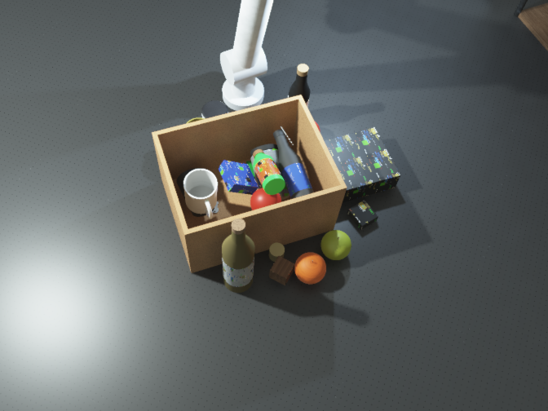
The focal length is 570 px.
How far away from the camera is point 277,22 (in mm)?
1940

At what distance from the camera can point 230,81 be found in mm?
1652

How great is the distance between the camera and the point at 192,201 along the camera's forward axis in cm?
141.5

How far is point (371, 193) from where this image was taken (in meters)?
1.616

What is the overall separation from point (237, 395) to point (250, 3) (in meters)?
0.914

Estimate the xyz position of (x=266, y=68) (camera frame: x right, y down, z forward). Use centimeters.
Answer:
(-2.2, -39.1, 163.9)

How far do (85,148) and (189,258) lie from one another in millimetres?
516

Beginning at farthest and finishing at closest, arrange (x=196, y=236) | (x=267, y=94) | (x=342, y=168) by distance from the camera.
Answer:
(x=267, y=94) > (x=342, y=168) > (x=196, y=236)

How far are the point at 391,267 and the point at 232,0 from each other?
1090 millimetres

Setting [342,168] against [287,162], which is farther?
[342,168]

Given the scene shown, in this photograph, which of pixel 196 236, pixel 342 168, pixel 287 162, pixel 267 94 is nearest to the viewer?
pixel 196 236

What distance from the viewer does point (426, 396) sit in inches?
53.23

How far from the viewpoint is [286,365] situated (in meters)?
1.369

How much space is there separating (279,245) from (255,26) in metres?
0.556

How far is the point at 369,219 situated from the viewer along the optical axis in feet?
5.092

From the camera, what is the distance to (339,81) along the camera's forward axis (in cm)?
182.5

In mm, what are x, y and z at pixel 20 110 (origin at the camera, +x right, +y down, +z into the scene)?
(-758, -285, 1698)

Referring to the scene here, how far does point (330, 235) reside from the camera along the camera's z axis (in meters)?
1.473

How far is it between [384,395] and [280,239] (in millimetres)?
455

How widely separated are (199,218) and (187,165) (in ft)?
0.496

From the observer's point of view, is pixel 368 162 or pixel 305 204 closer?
pixel 305 204

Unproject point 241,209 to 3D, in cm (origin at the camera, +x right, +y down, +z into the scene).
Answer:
(-8.9, 1.0, 157.0)
